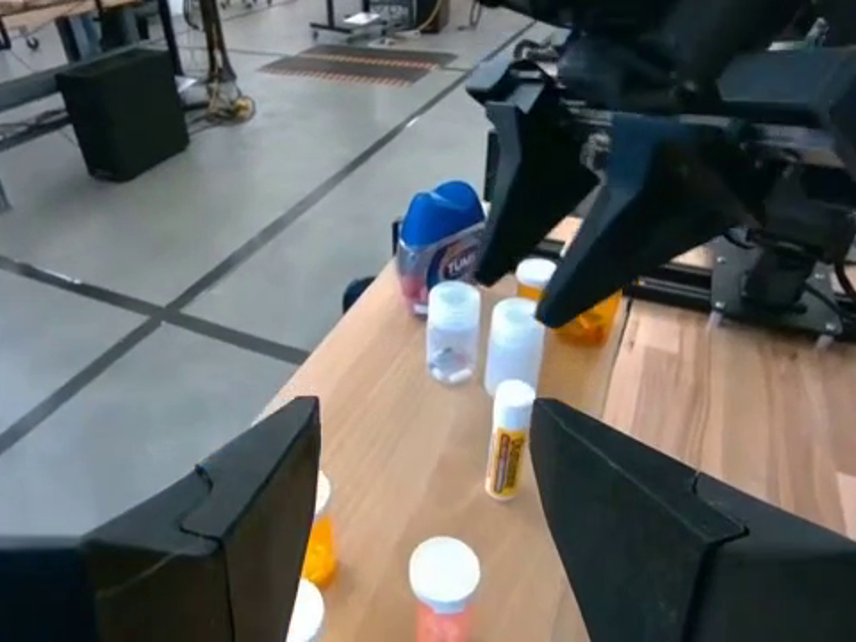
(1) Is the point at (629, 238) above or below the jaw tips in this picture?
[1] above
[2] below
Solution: [1]
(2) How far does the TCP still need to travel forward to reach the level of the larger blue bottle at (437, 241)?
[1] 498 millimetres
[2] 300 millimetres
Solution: [2]
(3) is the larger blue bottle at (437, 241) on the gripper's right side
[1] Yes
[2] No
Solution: [1]
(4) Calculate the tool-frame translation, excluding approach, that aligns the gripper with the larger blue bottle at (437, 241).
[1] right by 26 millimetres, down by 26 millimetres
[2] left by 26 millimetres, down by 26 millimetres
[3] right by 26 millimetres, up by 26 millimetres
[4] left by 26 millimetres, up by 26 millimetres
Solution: [1]
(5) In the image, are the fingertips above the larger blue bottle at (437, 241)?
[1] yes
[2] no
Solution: [2]
